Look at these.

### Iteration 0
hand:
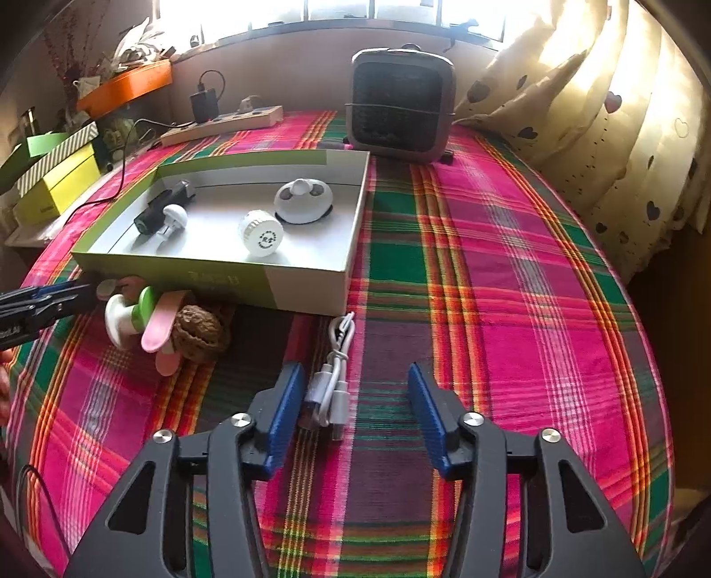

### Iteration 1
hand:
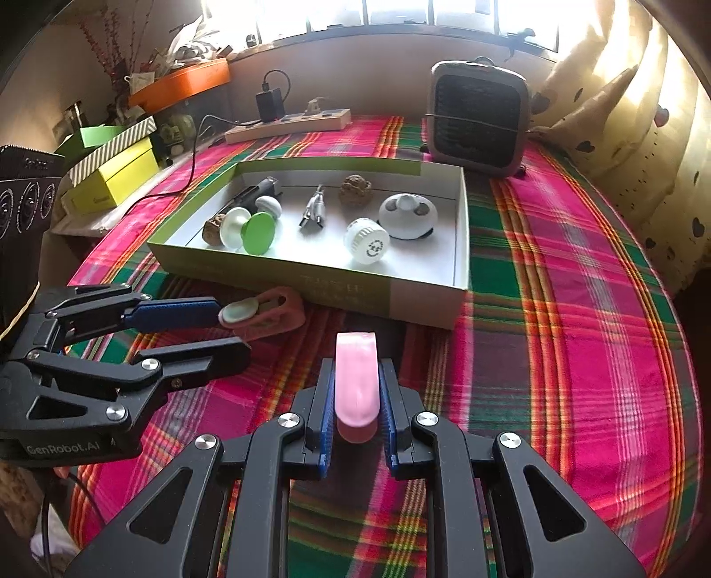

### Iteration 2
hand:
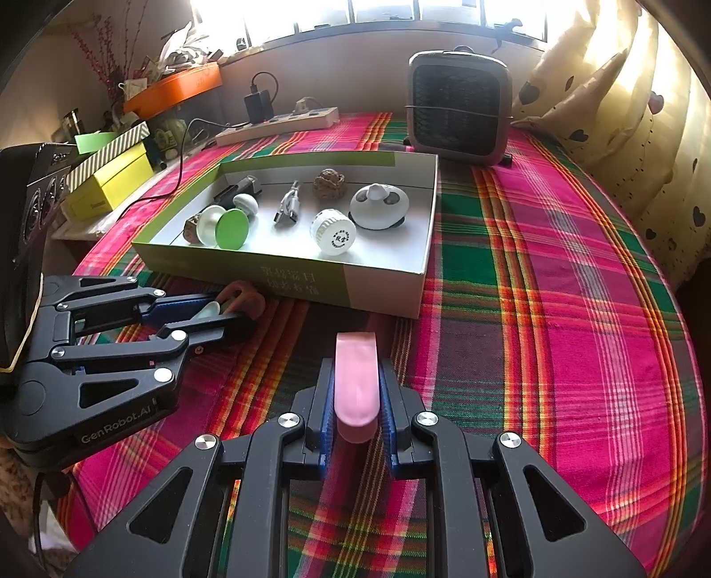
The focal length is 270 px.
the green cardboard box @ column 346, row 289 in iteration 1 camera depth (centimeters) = 14.6
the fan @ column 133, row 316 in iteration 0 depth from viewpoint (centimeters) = 11.6
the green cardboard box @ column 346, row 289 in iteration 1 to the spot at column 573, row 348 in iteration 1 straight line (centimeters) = 14.9
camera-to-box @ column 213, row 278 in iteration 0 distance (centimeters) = 13.2
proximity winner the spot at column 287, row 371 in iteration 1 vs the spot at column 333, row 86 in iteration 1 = spot at column 287, row 371 in iteration 1
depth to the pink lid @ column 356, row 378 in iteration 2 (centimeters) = 10.5
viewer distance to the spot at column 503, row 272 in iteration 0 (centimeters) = 17.4
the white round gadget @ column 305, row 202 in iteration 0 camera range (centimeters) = 19.1
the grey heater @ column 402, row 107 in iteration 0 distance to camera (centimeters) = 22.8
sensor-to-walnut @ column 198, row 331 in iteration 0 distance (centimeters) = 11.2
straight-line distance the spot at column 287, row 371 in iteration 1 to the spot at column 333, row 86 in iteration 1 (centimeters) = 62.1
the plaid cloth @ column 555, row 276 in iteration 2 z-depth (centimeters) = 15.4
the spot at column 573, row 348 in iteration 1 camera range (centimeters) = 13.1
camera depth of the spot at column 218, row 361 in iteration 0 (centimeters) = 12.9
